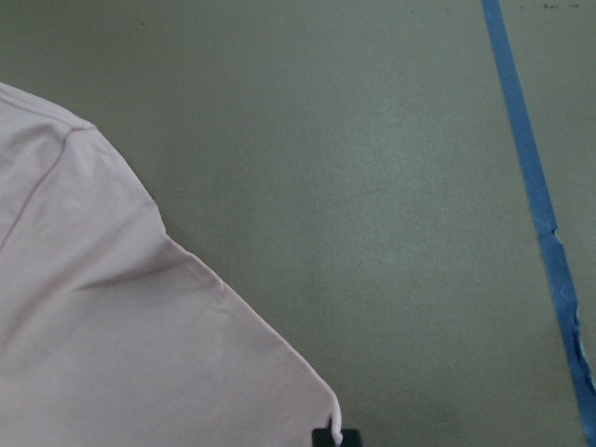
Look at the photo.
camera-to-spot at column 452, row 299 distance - 7 in
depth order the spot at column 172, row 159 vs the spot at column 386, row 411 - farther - the spot at column 172, row 159
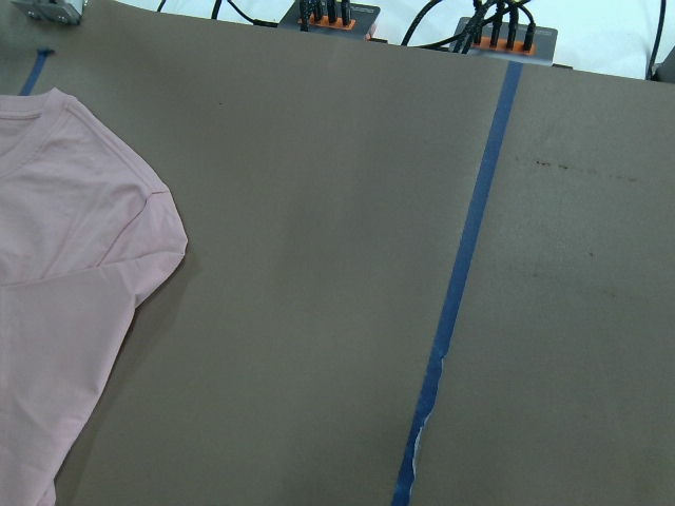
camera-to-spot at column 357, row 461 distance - 12 in
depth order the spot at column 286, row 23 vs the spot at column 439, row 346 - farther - the spot at column 286, row 23
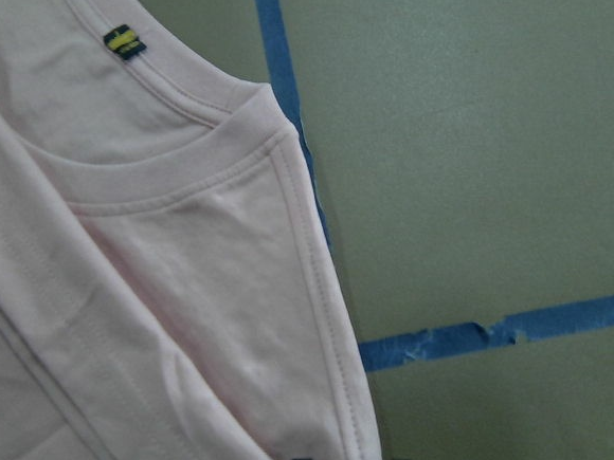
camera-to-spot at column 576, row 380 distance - 6 in
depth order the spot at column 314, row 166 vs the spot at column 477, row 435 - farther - the spot at column 314, row 166
